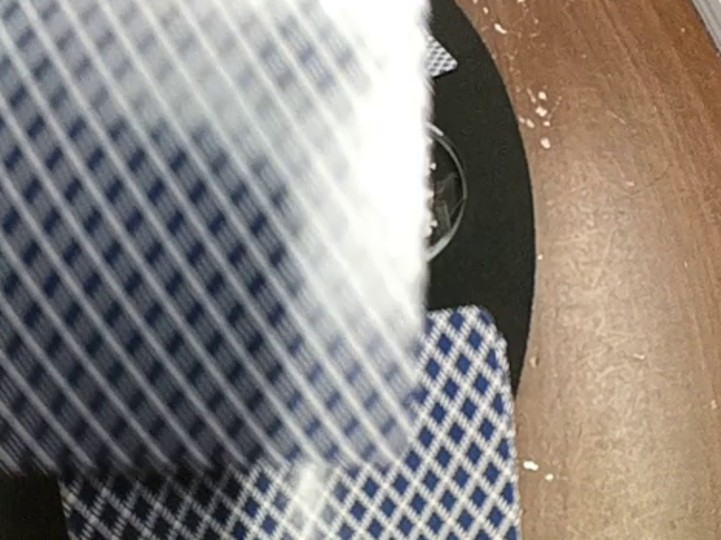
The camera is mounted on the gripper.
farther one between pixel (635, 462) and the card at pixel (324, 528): pixel (635, 462)
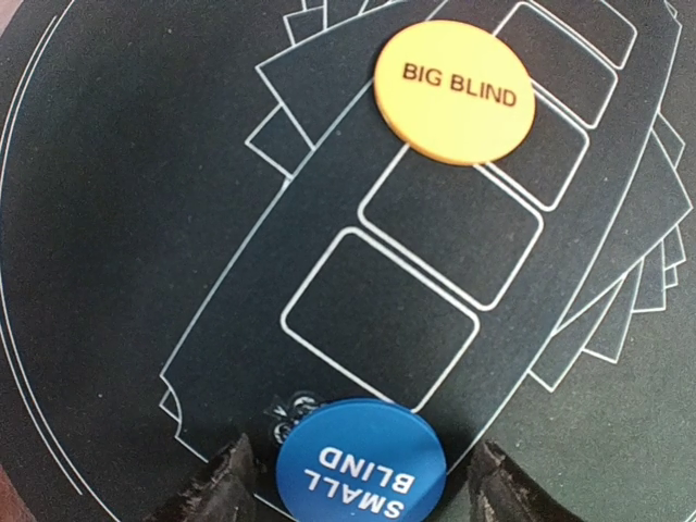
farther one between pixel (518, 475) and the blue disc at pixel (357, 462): the blue disc at pixel (357, 462)
